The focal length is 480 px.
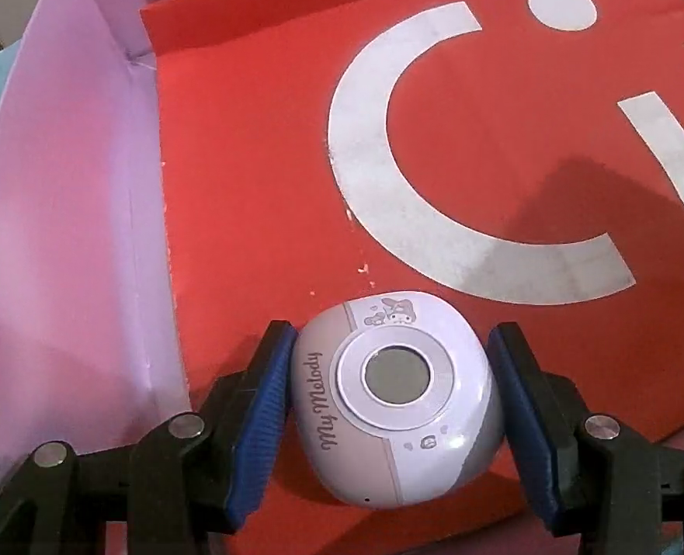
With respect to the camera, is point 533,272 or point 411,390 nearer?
point 411,390

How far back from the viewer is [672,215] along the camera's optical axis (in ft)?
0.434

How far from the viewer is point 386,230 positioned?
14.5 cm

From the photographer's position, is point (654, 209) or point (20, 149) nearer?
point (20, 149)

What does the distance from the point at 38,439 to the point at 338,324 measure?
7.3 centimetres

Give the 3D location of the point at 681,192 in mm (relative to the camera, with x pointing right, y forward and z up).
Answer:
(117, 134, 26)

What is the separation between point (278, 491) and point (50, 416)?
0.060 meters

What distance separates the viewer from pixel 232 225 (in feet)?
0.501

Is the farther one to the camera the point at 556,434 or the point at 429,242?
the point at 429,242

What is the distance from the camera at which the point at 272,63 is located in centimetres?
17.6

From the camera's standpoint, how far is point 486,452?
0.095 meters

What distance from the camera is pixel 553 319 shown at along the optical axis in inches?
5.00

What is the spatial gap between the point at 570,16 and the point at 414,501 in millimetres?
195

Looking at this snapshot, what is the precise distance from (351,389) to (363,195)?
0.236ft

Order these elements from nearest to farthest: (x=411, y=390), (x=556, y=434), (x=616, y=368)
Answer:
(x=556, y=434) < (x=411, y=390) < (x=616, y=368)

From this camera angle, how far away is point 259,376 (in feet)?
0.314

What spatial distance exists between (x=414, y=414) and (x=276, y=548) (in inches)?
2.22

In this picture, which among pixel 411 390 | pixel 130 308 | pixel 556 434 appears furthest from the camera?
pixel 130 308

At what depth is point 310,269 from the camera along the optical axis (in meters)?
0.144

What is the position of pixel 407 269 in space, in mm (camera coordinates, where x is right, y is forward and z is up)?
(19, 139, 2)

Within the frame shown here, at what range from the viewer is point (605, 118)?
150mm

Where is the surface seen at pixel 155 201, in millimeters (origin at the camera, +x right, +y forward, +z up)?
(-66, 159, 25)

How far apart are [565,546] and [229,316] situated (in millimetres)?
116
